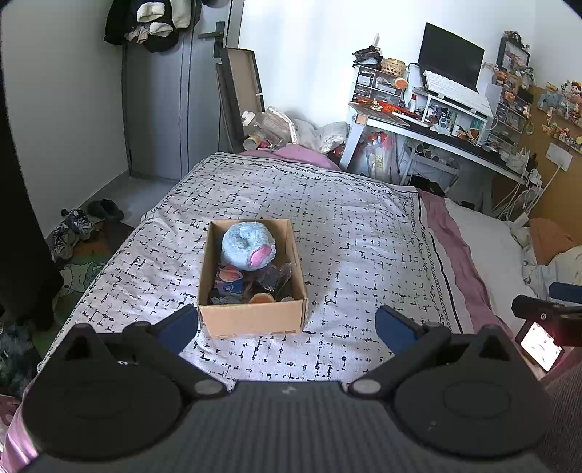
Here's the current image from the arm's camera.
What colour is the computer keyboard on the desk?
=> The keyboard is white.
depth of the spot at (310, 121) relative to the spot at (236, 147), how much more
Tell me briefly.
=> By about 25.4 centimeters.
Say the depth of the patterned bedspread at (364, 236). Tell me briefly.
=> I'd say 67.2 centimeters.
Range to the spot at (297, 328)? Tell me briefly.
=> Around 41.8 centimeters.
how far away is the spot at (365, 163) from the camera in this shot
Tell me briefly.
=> Around 137.0 centimeters.
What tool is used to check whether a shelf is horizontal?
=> A spirit level
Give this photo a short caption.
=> An open box of odds and ends sits on a bed beside a cluttered desk.
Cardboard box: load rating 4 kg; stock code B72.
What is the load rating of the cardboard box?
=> The cardboard box has a load rating of 4 kg.
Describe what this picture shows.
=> A robot gripper's black fingers are in front of a bed with a patterned cover and an open cardboard box of items on it, with a cluttered desk and a monitor behind.
